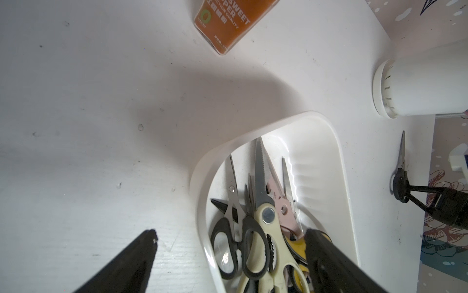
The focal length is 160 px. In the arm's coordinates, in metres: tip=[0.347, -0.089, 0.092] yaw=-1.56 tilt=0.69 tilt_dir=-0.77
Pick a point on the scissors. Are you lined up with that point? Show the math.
Scissors: pixel (225, 225)
Where the gripper would land if it went straight down: (191, 197)
Gap right in the picture ≈ 0.034 m
Gap up in the picture ≈ -0.029 m
Picture right, in the arm's axes = (cos(yaw), sin(yaw)) = (cos(-1.56), sin(-1.56)) = (0.011, -1.000)
Picture up, in the arm's axes = (-sin(yaw), cos(yaw)) = (1.000, 0.011)
Move = gap right · picture right + gap up · picture up = 0.034 · (0.011, -1.000) + (-0.029) · (1.000, 0.011) = (-0.029, -0.034) m
New position = tip + move = (0.347, -0.089) + (-0.029, -0.034) = (0.318, -0.123) m
Distance to move = √((-0.029)² + (-0.034)²) = 0.045 m
Lined up (within 0.02 m)? 0.045 ≥ 0.02, so no
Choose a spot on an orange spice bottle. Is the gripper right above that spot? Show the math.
Orange spice bottle: pixel (225, 18)
Where the gripper would land if it went straight down: (191, 197)
Gap right in the picture ≈ 0.017 m
Gap up in the picture ≈ 0.146 m
Picture right, in the arm's axes = (cos(yaw), sin(yaw)) = (cos(-1.56), sin(-1.56)) = (0.011, -1.000)
Picture up, in the arm's axes = (-sin(yaw), cos(yaw)) = (1.000, 0.011)
Move = gap right · picture right + gap up · picture up = 0.017 · (0.011, -1.000) + 0.146 · (1.000, 0.011) = (0.146, -0.015) m
New position = tip + move = (0.347, -0.089) + (0.146, -0.015) = (0.493, -0.104) m
Distance to move = √(0.146² + (-0.015)²) = 0.147 m
Lined up (within 0.02 m)? 0.147 ≥ 0.02, so no
